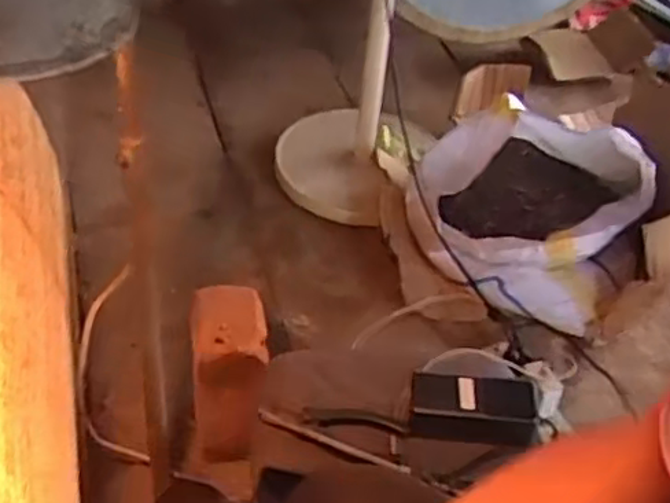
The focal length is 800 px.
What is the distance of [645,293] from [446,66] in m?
0.78

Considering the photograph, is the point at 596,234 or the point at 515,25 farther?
the point at 515,25

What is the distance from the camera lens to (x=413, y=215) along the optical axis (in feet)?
4.45

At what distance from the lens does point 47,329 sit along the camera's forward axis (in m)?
0.57

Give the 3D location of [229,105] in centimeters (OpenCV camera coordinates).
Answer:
(-20.8, -29.0, 157.5)

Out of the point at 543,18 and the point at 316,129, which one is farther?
the point at 543,18

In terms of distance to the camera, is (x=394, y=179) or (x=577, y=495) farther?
(x=394, y=179)

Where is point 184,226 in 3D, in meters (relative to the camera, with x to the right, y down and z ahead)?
(-0.243, -0.041, 1.280)

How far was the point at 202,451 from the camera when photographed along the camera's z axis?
3.417ft

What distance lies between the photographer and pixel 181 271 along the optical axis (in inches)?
47.29

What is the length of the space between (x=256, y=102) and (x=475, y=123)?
0.47m

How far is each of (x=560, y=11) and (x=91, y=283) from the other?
112.5 centimetres

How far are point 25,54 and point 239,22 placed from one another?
1.67m

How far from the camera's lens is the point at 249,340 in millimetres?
924

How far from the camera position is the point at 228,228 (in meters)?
1.38

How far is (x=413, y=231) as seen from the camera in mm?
1345

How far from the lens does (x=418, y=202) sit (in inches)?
53.60

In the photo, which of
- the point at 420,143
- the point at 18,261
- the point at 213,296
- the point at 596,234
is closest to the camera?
the point at 18,261

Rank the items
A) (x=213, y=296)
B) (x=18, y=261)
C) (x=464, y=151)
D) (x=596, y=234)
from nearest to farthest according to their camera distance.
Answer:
(x=18, y=261) → (x=213, y=296) → (x=596, y=234) → (x=464, y=151)

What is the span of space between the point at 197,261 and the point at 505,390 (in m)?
0.57

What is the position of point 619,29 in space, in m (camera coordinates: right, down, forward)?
(0.662, -0.516, 1.885)

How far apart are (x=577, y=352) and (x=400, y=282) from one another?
29.2 cm

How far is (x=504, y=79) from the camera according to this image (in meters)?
1.60
